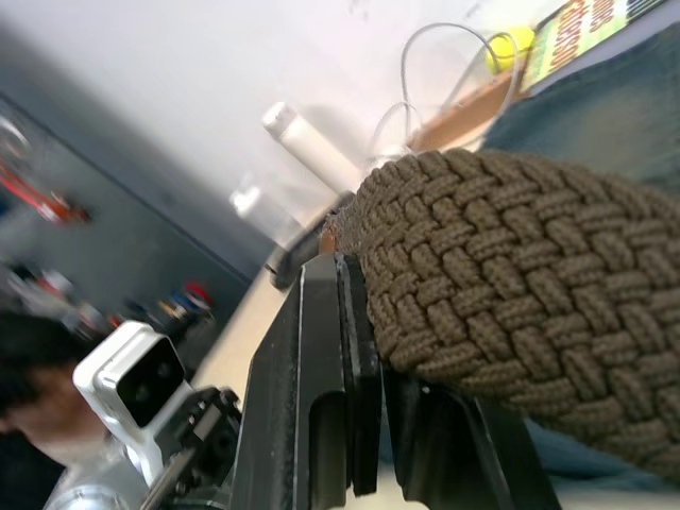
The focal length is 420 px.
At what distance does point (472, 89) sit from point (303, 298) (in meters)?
0.665

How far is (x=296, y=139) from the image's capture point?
74.8 cm

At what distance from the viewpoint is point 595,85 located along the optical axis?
0.389 m

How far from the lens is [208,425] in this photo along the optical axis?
0.220 meters

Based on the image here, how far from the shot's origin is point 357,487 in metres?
0.066

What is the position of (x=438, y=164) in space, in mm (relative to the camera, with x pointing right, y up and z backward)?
(16, 14, -66)

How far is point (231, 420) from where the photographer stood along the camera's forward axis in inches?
8.86

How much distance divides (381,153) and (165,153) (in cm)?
56.4

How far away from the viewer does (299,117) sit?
2.471ft

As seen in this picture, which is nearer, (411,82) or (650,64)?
(650,64)

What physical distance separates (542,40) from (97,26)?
83.8 centimetres

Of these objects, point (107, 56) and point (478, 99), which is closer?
point (478, 99)

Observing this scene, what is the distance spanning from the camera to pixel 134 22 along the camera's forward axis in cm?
81.2

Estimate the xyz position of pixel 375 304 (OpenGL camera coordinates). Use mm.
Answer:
(6, -8, -65)

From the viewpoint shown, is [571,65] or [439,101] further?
[439,101]

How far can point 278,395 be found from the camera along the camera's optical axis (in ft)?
0.190

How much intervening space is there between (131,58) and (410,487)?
1013 mm

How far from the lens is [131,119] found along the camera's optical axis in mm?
984

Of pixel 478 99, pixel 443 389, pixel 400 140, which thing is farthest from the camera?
pixel 400 140

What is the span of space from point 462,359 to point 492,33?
0.638 meters

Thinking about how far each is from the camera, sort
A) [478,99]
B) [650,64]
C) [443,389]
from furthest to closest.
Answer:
[478,99] → [650,64] → [443,389]

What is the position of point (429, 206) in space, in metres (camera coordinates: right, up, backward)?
(0.014, 0.007, -0.063)

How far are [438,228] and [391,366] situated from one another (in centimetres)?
2.1
